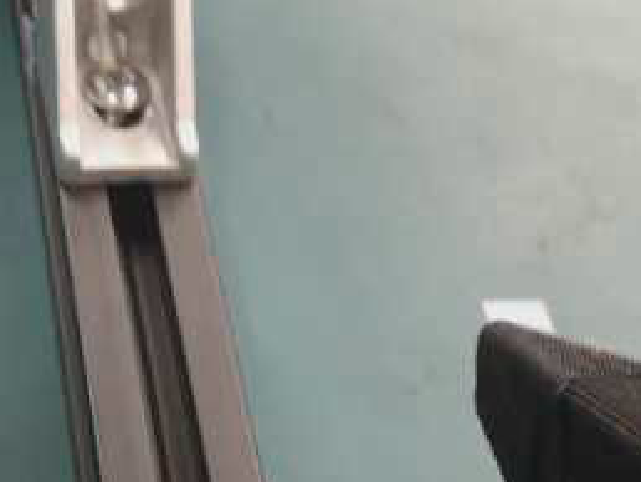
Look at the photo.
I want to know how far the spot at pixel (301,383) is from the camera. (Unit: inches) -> Approximately 9.6 inches.
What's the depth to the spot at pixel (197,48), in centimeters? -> Approximately 29.1 centimeters.
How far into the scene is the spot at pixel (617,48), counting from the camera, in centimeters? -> Approximately 31.6 centimeters.
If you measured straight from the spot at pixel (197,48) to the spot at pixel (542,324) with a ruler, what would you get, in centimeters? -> Approximately 8.2 centimeters.
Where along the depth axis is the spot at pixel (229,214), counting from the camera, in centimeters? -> Approximately 26.4 centimeters.
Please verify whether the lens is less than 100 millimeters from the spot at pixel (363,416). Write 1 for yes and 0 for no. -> 0
